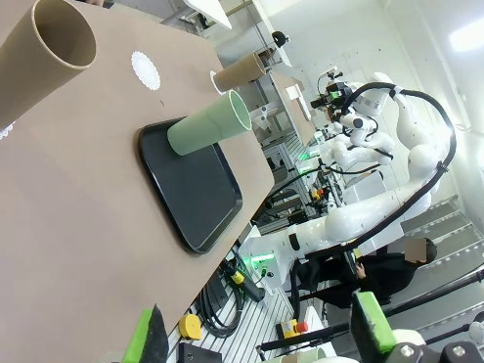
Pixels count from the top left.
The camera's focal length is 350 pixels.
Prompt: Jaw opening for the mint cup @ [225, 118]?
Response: 7 centimetres

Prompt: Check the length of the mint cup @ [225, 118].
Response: 17 centimetres

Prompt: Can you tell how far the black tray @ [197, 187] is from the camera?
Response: 74 centimetres

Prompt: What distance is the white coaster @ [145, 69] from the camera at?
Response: 73 centimetres

